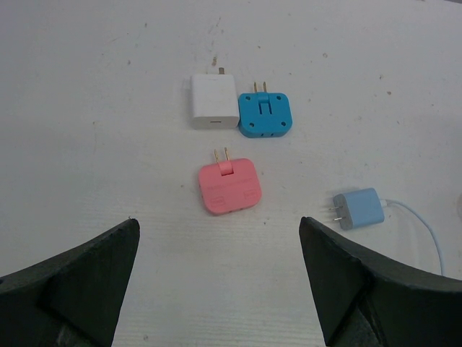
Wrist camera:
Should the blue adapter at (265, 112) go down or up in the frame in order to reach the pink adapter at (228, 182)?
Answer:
Down.
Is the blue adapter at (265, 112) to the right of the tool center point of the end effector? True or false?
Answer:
True.
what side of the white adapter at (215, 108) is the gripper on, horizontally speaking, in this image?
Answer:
Right.
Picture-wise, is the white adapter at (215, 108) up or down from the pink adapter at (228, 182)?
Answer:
Up.
